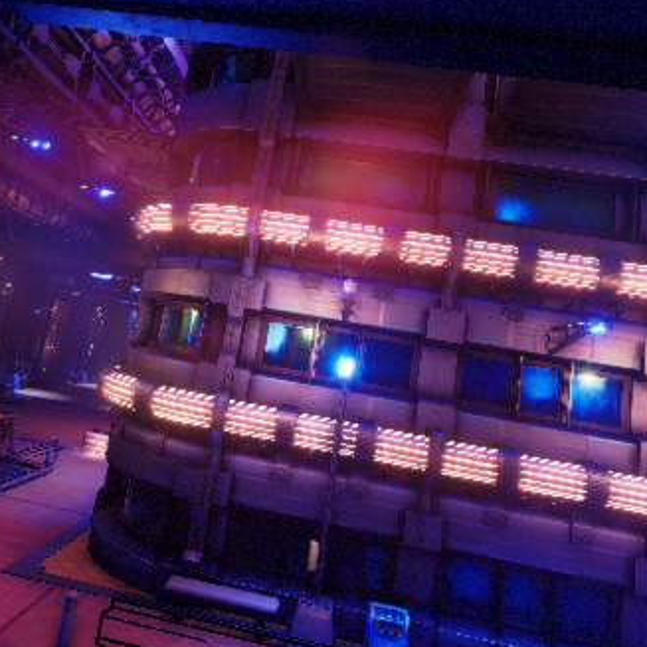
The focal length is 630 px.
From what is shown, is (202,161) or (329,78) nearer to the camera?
(329,78)

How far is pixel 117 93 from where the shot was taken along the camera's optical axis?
28.0 meters

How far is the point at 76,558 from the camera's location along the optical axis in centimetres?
1716

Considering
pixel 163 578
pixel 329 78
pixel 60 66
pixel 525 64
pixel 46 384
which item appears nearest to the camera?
pixel 525 64

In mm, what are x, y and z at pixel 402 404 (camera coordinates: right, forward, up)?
(1836, 16144, -1781)

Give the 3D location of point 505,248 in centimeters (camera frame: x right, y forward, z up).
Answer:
(429, 1547, 193)

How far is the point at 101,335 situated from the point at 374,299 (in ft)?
173

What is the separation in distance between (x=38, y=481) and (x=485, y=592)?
15.7 meters

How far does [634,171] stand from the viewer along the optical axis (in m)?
16.3

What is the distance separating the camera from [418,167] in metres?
17.0

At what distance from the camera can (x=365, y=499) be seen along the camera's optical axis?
15.9 m

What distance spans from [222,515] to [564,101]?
42.0 ft

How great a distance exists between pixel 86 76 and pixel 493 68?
2633 centimetres

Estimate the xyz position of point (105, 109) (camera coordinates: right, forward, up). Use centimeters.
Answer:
(-962, 2599, 946)

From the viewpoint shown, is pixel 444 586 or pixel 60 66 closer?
pixel 444 586

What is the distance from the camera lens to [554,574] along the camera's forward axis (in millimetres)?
16180

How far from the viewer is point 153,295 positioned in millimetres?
18222

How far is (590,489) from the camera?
1507 centimetres

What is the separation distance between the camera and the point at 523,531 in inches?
629

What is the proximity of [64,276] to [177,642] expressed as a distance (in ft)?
121

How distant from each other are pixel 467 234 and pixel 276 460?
24.0 feet

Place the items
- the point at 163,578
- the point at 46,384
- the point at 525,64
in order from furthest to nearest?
the point at 46,384, the point at 163,578, the point at 525,64

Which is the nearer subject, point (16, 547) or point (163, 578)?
point (163, 578)
